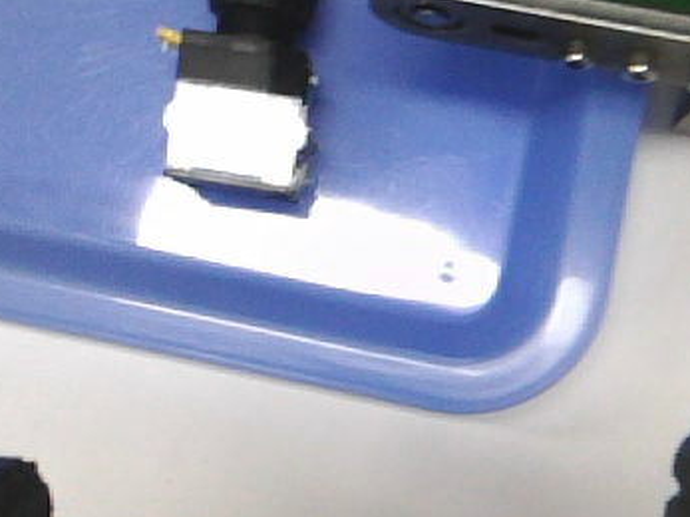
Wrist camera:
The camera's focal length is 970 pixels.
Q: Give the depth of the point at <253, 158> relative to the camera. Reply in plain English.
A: Close to 0.249 m.
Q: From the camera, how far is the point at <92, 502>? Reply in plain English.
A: It's roughly 0.270 m from the lens.
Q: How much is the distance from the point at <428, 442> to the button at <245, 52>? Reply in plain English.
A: ~0.115 m
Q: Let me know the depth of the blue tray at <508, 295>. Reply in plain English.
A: Looks like 0.263 m.
